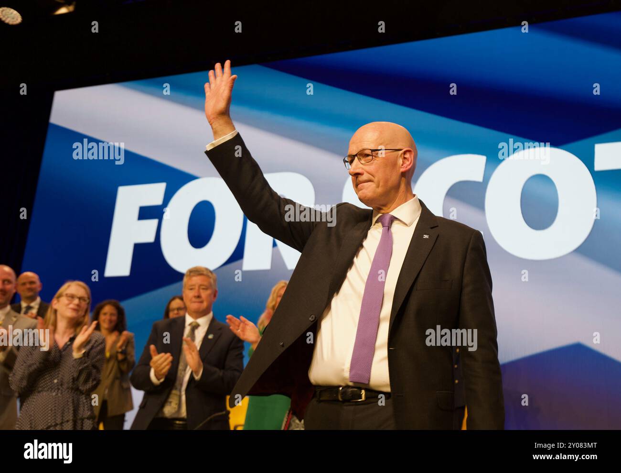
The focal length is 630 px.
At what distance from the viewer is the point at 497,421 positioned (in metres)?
1.91

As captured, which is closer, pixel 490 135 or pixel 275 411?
pixel 275 411

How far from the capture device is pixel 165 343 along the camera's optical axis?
463 centimetres

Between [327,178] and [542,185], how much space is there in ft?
5.43

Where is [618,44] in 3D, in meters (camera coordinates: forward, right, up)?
(4.56, 2.22, 1.38)

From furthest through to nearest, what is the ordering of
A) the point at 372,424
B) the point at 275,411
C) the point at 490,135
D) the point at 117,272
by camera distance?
1. the point at 117,272
2. the point at 490,135
3. the point at 275,411
4. the point at 372,424

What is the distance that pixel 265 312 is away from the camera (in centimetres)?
500

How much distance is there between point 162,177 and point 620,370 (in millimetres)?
3964

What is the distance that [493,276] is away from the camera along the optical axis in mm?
4582

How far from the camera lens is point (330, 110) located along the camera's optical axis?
531cm

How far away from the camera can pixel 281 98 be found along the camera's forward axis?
548cm

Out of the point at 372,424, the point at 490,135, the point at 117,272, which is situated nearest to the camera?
the point at 372,424

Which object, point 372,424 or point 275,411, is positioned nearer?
point 372,424

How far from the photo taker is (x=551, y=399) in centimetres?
434

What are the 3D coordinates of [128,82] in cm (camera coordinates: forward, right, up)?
(613, -176, 148)

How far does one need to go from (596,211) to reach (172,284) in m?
3.41

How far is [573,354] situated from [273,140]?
114 inches

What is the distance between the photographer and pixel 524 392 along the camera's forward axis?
4418mm

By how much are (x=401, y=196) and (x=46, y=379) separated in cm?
278

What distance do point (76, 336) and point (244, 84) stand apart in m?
2.66

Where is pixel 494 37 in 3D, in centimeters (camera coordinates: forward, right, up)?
(492, 143, 155)

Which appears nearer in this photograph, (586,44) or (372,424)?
(372,424)

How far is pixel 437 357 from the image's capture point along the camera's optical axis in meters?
1.96
